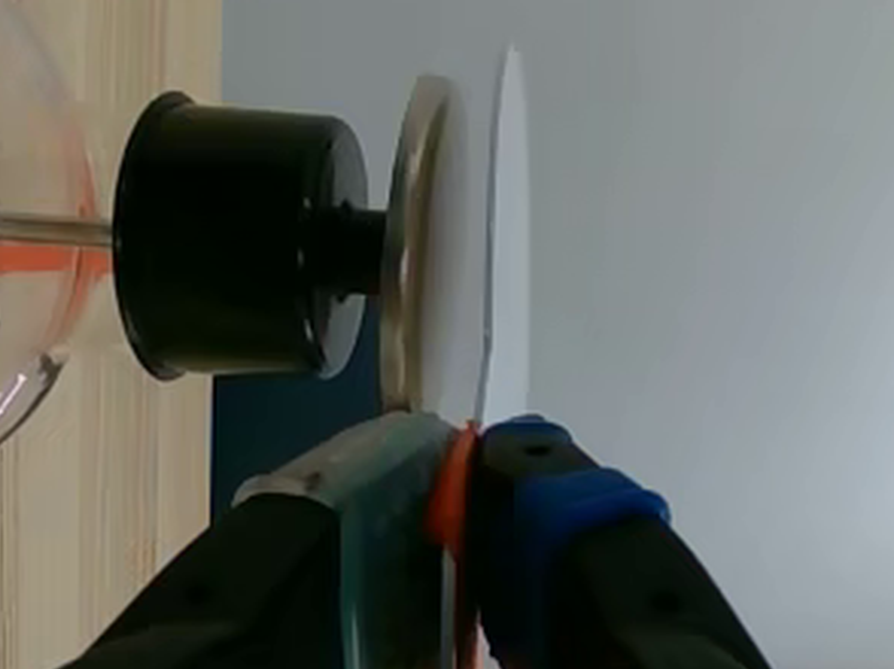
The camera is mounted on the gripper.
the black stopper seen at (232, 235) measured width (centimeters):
3
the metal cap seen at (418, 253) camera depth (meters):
0.15
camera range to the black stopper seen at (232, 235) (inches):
6
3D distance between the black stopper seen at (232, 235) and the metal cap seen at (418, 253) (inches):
1
